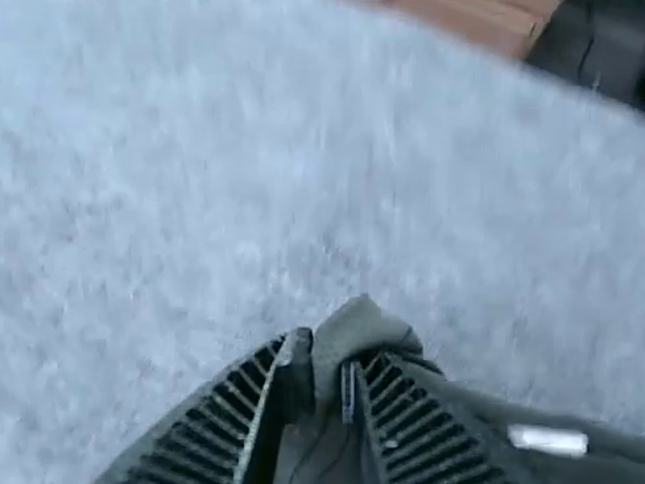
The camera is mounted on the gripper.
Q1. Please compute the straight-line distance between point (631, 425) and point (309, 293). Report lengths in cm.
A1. 11.4 cm

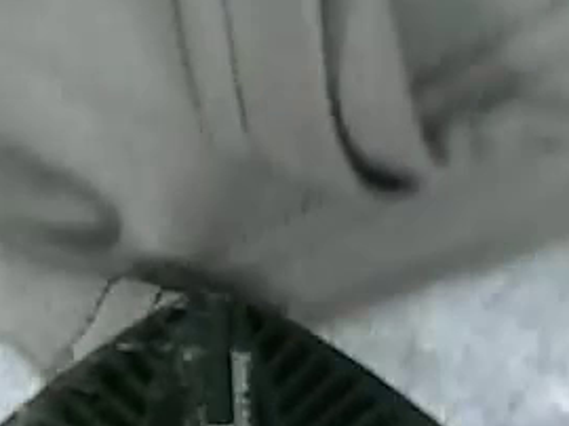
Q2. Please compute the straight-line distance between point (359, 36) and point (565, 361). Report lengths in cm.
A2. 7.7 cm

